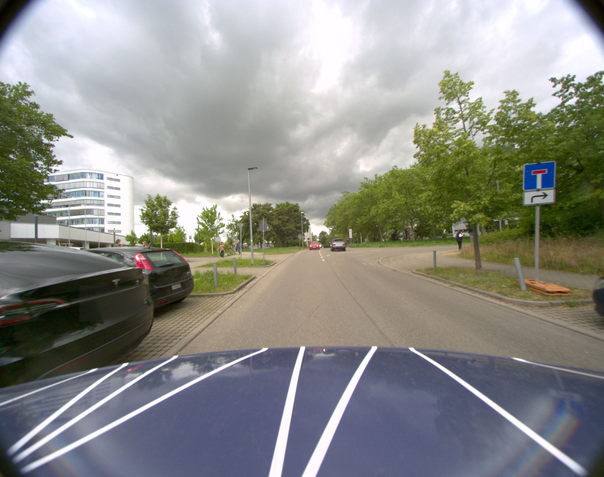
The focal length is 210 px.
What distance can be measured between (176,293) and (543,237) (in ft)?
46.9

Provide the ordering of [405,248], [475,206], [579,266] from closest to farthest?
[475,206] < [579,266] < [405,248]

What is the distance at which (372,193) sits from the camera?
136 ft

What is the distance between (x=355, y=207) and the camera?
140 feet

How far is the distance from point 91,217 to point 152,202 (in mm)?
87237

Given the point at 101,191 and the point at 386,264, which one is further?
the point at 101,191

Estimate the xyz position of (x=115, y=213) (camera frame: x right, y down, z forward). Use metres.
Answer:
(-70.51, -10.11, 79.89)

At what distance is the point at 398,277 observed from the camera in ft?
30.3

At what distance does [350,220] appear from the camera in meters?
53.1

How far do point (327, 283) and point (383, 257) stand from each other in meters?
11.4

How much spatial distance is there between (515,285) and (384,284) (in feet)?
12.0

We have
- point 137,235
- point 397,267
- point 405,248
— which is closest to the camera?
point 397,267

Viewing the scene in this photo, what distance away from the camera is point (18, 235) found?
109ft

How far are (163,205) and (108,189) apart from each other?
8889 centimetres

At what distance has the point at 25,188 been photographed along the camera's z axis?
14.8 meters

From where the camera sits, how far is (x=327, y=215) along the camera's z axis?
65120 mm

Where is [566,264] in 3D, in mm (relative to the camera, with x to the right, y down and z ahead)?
(8635, 773, 6956)

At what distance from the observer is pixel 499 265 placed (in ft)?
30.1

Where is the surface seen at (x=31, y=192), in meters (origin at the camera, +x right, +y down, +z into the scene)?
(-17.60, -3.17, 13.74)

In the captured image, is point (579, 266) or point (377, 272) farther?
point (377, 272)

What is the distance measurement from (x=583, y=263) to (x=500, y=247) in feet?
14.4

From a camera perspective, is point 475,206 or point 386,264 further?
point 386,264

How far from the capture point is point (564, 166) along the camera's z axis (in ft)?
24.2
